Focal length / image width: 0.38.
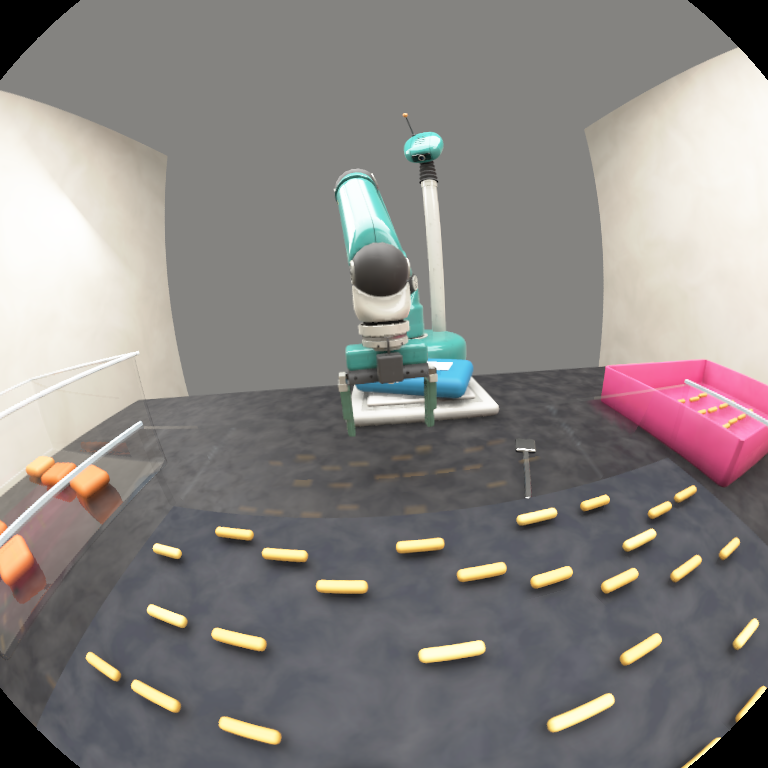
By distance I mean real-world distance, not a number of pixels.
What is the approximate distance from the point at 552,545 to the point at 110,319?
2.239 meters

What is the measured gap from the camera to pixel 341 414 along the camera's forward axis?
25.78 inches

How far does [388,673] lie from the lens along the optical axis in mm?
148

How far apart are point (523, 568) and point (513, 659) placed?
0.101 meters

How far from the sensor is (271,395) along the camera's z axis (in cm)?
81.3

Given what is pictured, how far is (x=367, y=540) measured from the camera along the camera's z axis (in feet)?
0.971

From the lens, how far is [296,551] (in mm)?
260

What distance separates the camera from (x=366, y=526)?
31.7 cm

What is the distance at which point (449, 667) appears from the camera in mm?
148

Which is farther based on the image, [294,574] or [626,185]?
[626,185]

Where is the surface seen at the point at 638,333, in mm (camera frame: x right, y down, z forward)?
(1849, -367, 1561)

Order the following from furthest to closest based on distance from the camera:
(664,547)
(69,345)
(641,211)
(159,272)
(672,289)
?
(159,272)
(641,211)
(672,289)
(69,345)
(664,547)

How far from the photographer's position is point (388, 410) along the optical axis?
588 millimetres

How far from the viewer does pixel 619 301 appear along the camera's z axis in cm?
172.1

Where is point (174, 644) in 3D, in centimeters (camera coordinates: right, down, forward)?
(-19.1, 23.8, 14.3)

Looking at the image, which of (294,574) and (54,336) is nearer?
(294,574)

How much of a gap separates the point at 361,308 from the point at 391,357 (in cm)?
7.4

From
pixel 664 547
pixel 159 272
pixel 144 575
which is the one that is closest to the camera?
pixel 664 547

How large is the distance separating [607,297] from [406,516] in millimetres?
2518

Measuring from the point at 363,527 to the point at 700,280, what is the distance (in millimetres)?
2085

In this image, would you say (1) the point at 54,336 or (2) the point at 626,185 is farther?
(2) the point at 626,185

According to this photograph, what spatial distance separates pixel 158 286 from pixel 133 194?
774 millimetres

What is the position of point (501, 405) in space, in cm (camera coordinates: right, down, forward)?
(26.6, 4.9, 63.1)
